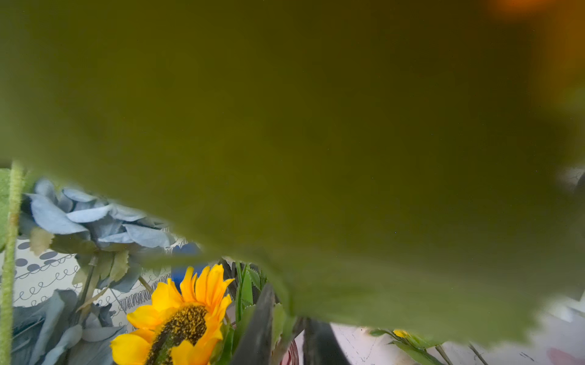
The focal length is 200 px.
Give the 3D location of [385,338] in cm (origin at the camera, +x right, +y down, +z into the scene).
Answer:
(17.3, 26.8, 36.3)

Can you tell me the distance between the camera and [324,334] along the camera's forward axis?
64 mm

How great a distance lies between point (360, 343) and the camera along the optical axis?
1.202 ft

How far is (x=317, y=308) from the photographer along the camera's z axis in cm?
7.4

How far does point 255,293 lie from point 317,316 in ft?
0.303

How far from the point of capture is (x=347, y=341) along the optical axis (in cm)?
37.4

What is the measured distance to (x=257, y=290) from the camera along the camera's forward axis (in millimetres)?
152

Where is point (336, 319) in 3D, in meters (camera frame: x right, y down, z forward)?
(0.018, 0.049, 0.076)

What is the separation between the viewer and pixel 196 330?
0.387ft

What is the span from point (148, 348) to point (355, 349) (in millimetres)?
355

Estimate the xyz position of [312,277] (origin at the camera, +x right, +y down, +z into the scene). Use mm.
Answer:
(9, 35, 77)

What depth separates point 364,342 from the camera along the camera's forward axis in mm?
366

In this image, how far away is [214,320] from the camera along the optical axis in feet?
0.370

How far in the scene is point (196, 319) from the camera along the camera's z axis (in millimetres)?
123
